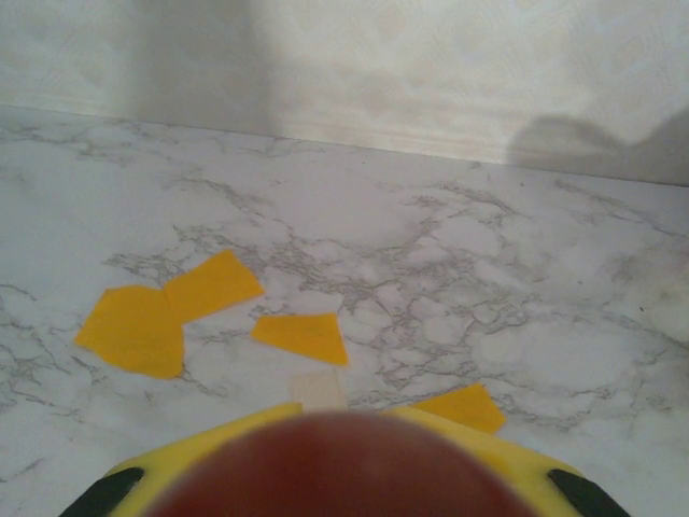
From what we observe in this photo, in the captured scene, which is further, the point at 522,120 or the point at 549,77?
the point at 522,120

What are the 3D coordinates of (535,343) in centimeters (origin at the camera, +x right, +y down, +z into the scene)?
(14.0, 5.9, 30.8)

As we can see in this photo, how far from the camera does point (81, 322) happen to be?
0.922 ft

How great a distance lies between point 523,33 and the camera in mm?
326

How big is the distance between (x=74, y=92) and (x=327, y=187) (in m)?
0.25

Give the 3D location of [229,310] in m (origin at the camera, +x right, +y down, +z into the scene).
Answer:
(-0.080, 0.034, 0.298)

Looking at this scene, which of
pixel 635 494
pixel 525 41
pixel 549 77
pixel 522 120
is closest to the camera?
pixel 635 494

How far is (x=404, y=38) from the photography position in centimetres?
33.4

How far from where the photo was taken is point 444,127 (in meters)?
0.40

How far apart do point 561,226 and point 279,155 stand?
27.0 centimetres

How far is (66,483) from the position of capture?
22.6 cm

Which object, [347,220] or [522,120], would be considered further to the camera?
[522,120]

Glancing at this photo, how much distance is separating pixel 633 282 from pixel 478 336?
0.518 ft

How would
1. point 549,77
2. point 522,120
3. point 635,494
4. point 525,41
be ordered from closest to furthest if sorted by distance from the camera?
1. point 635,494
2. point 525,41
3. point 549,77
4. point 522,120

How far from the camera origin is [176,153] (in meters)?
0.39

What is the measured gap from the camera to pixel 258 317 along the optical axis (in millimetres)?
297

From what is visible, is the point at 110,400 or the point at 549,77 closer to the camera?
the point at 110,400

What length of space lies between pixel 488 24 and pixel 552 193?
17.3 centimetres

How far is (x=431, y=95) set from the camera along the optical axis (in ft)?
1.23

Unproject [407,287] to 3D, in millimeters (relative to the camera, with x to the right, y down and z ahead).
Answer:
(49, 19, 327)

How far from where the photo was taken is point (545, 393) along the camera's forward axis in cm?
28.6

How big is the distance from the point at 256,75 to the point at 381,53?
11.0cm

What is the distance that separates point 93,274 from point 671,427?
0.41 meters
